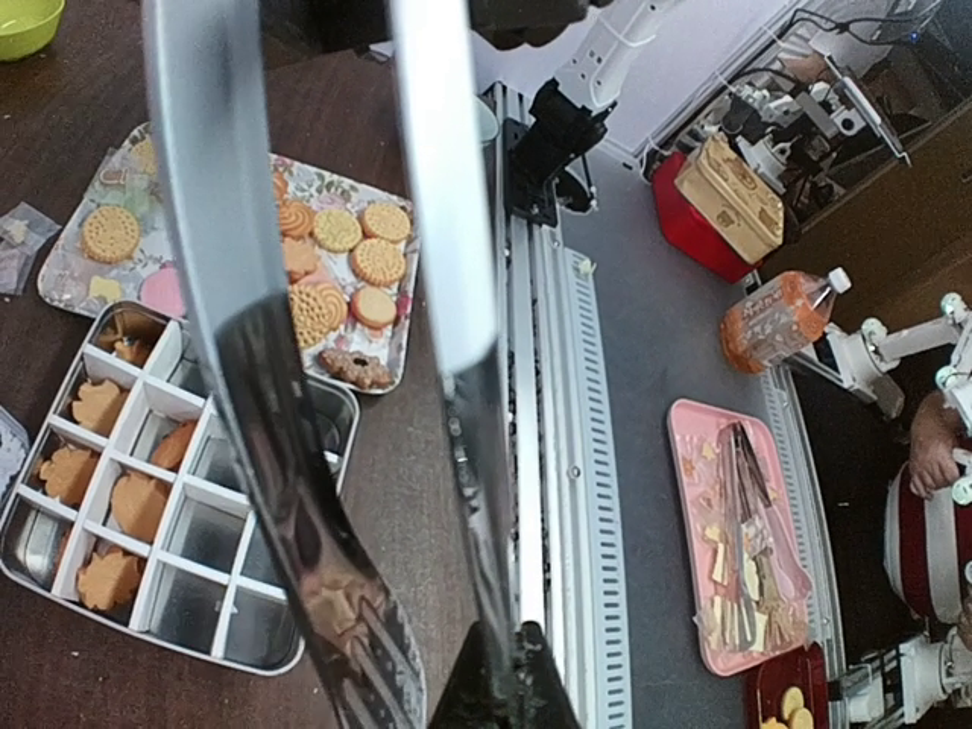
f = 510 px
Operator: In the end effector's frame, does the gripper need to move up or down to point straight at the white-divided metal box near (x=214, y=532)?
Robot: Down
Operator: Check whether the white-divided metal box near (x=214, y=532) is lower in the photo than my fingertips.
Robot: No
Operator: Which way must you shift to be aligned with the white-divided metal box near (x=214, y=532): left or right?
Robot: Left
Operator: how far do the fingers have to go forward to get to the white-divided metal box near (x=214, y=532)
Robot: Approximately 6 inches
